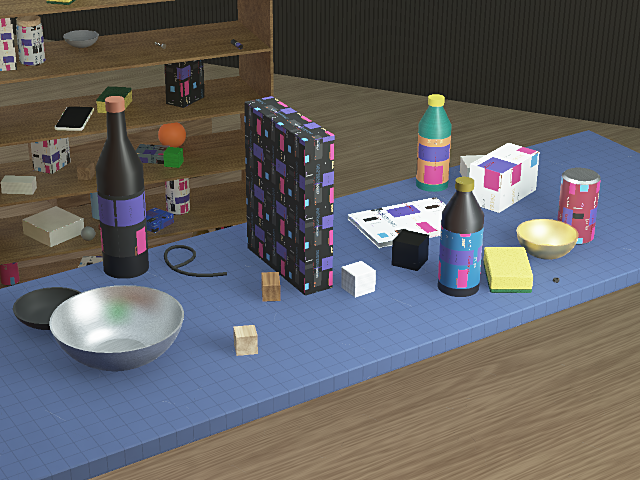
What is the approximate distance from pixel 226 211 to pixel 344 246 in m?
1.547

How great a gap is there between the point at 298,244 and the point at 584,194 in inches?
20.24

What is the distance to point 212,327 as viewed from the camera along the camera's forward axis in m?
1.986

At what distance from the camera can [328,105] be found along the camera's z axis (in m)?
5.010

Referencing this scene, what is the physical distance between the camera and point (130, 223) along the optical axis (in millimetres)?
2083

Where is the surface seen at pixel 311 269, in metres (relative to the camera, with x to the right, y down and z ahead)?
(-0.014, 0.047, 2.061)

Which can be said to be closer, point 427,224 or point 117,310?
point 117,310

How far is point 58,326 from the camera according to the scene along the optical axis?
1.896m

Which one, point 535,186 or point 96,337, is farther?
point 535,186

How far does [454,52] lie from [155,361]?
10.835ft

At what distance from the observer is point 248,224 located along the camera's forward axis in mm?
2198

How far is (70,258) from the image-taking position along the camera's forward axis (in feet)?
12.648

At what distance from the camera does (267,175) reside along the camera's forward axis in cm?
209.2

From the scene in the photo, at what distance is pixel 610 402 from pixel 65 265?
5.341 ft

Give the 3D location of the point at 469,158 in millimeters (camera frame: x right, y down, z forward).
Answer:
(290, -158, 2493)

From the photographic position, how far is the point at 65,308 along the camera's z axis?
192.3cm

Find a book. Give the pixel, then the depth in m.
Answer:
(398,220), 2.303 m

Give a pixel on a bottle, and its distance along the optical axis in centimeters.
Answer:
(461, 242), 203.1 centimeters

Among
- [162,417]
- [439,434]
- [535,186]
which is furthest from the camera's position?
[439,434]
